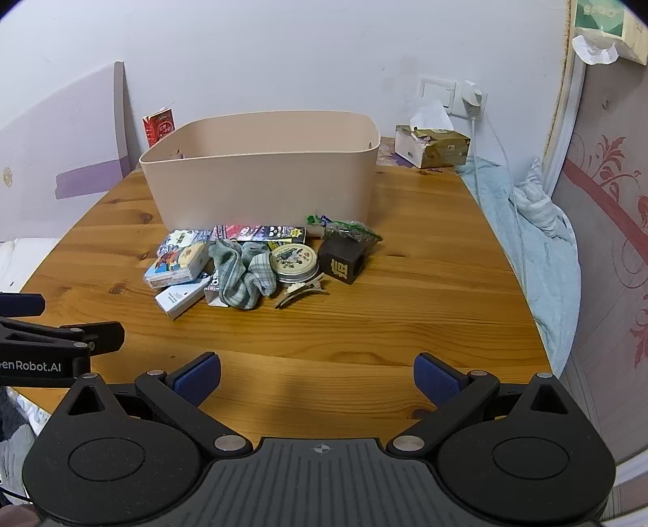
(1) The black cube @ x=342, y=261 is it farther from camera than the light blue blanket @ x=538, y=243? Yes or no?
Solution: no
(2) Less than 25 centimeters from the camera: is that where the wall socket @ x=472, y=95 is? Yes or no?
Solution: no
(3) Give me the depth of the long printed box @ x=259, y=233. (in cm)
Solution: 33.9
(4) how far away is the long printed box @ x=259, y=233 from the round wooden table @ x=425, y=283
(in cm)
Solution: 19.6
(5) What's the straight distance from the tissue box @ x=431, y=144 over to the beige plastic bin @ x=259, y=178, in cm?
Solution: 38.0
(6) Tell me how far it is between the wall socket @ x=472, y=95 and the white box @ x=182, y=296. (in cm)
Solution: 68.9
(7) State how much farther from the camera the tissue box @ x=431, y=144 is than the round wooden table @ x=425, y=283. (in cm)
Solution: 18.8
